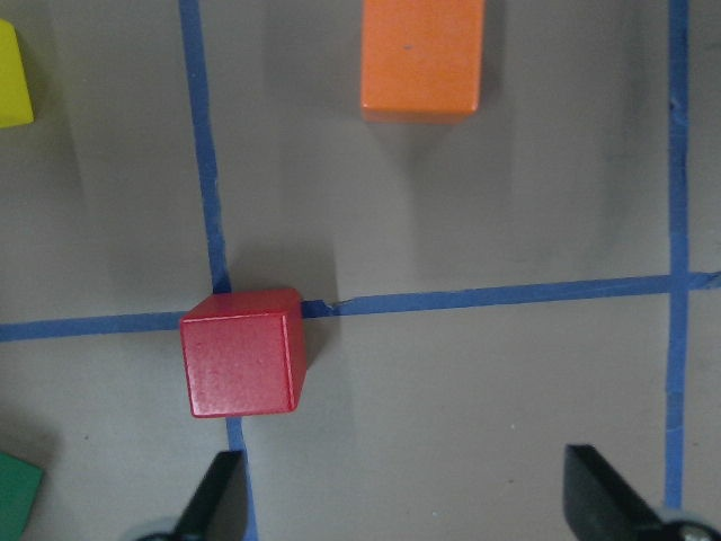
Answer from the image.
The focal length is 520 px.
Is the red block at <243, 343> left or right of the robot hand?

Left.

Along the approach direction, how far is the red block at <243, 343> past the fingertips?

7.8 centimeters.

